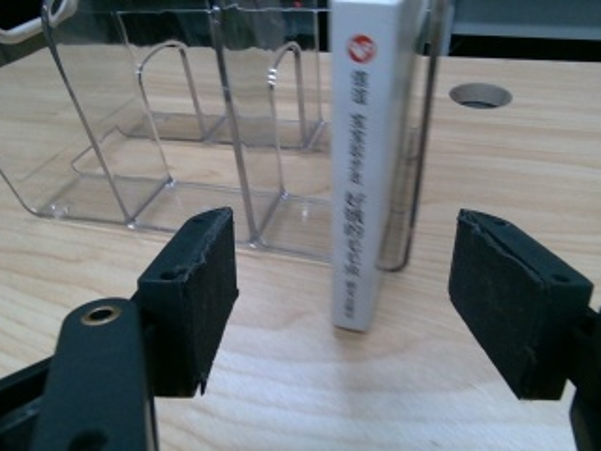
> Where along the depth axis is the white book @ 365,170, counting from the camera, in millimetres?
Somewhere near 125 millimetres.
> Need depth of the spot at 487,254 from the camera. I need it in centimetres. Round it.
Roughly 8 centimetres.
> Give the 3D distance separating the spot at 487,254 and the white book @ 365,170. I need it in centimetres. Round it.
Close to 5 centimetres.
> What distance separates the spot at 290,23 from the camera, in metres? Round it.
0.23 metres or so.
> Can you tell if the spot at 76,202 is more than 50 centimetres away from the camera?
No
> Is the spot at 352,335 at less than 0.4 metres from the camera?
Yes
